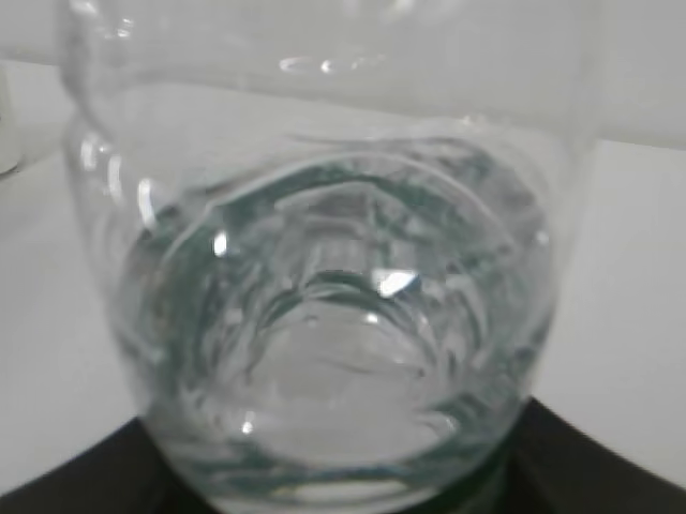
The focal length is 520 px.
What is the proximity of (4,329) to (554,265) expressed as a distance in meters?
0.29

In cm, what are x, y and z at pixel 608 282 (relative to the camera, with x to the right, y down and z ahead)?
(13.5, 2.3, 27.3)

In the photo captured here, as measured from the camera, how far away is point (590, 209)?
32.8 centimetres

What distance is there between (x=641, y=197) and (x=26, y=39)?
63.5 centimetres

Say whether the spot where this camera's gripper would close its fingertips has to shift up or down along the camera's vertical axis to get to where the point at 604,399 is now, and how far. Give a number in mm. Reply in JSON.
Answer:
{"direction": "down", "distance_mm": 41}

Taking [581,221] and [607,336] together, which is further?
[581,221]

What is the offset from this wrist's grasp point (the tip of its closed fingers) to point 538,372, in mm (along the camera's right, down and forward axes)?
(85, 33, 109)

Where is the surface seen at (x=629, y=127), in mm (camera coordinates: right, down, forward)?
(212, -82, 395)

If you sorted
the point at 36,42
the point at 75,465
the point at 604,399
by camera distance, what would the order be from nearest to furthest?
the point at 75,465
the point at 604,399
the point at 36,42

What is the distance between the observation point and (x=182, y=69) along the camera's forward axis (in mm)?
420

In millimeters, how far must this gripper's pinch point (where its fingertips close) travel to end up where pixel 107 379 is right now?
161

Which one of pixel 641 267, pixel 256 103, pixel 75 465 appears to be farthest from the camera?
pixel 256 103

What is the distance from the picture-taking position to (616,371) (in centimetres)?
22.7

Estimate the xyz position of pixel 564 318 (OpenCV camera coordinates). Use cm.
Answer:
(10.5, 3.9, 25.3)

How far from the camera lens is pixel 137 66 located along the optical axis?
0.43 metres

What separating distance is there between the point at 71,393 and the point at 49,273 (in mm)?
96

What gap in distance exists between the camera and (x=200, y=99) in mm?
408

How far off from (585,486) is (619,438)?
164 mm

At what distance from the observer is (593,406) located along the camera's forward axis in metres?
0.21

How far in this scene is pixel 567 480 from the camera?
64mm

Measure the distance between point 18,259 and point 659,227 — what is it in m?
0.38

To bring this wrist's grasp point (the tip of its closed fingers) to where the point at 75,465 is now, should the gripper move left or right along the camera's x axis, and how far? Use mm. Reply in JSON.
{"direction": "left", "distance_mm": 34}

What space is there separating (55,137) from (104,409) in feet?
1.01

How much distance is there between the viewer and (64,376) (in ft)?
0.79

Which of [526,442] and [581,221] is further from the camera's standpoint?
[581,221]

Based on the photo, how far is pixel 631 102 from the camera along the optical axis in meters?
0.39

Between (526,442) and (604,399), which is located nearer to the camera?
(526,442)
